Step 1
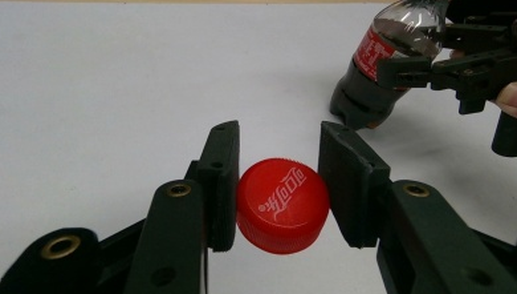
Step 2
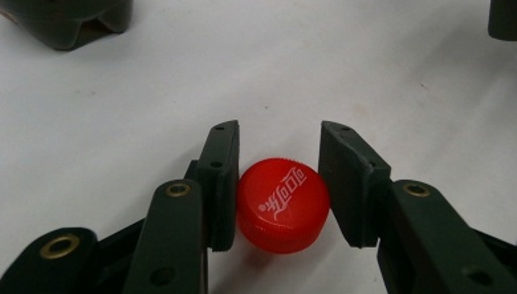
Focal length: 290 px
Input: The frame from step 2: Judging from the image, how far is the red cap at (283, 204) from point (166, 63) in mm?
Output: 92 mm.
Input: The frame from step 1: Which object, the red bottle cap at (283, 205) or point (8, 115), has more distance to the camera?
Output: Point (8, 115).
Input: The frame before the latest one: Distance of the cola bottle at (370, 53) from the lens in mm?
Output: 252 mm.
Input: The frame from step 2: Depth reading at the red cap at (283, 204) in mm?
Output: 85 mm.
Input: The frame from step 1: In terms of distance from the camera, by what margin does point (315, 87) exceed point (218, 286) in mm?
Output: 144 mm.
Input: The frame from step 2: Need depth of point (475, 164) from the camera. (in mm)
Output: 141 mm.
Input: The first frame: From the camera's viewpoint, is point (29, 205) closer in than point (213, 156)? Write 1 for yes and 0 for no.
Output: 0
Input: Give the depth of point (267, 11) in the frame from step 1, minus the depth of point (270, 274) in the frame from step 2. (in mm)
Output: 300 mm.
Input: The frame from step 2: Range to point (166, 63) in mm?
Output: 137 mm.
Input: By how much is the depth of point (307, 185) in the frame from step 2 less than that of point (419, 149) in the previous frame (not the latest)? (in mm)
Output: 219 mm.
